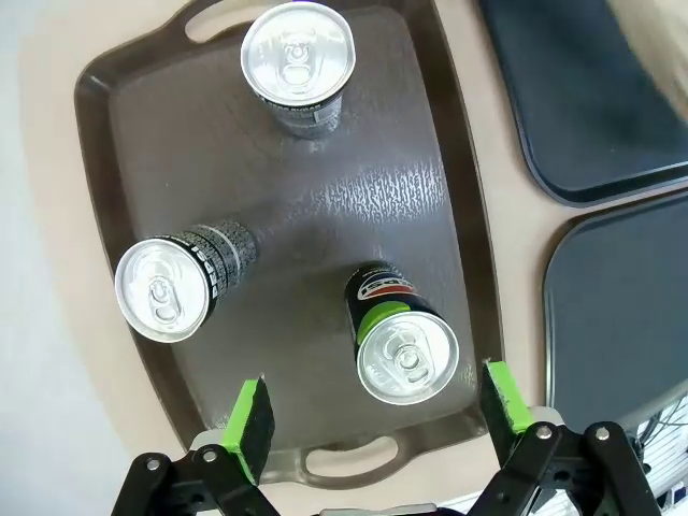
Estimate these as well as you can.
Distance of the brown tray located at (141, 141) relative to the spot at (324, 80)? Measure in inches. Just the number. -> 7.4
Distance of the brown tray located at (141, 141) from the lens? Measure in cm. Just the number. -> 27.0
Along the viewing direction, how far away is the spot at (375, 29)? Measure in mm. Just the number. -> 260
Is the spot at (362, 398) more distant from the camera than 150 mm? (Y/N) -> Y
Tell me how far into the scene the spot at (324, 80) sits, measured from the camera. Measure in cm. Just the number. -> 15.9
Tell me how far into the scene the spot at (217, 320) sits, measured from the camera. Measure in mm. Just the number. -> 303
